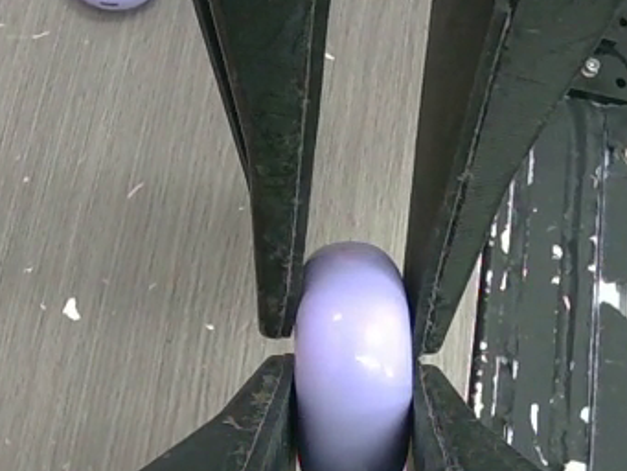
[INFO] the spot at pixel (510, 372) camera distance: 34.9 cm
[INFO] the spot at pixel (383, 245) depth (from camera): 36.3 cm
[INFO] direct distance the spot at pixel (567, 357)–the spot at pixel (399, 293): 25.8 cm
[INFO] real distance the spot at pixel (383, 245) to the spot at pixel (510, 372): 8.9 cm
